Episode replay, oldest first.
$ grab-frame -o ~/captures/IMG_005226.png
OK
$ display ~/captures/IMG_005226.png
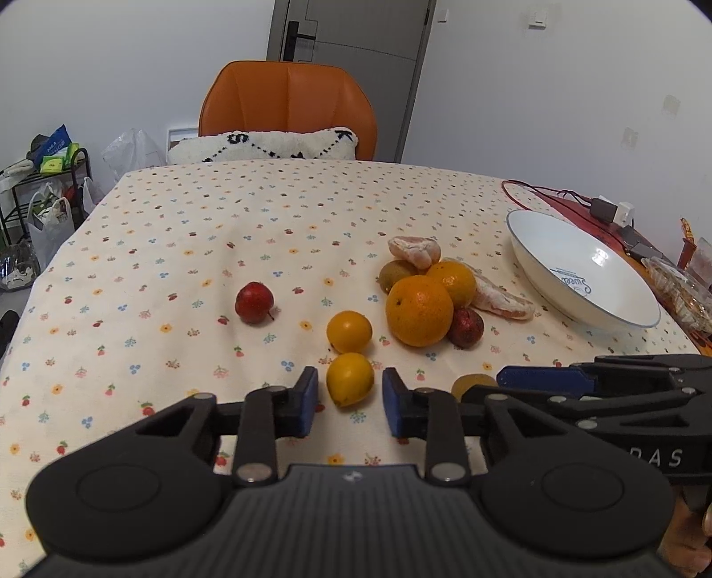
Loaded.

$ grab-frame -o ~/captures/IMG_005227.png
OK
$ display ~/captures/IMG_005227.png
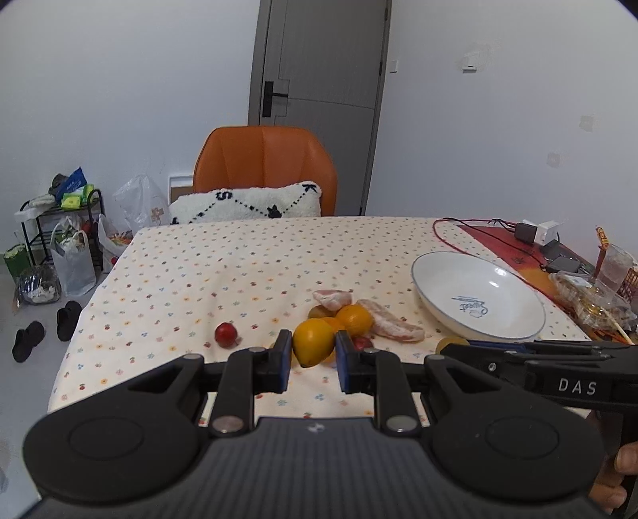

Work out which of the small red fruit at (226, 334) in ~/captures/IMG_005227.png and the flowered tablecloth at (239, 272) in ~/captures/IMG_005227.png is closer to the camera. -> The small red fruit, I think.
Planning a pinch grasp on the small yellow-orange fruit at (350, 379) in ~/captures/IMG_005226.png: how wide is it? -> I'd estimate 2.5 cm.
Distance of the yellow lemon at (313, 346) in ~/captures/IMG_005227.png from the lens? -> 14.4 cm, roughly.
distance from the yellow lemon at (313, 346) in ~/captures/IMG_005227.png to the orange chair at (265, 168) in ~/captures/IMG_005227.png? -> It's about 91.8 cm.
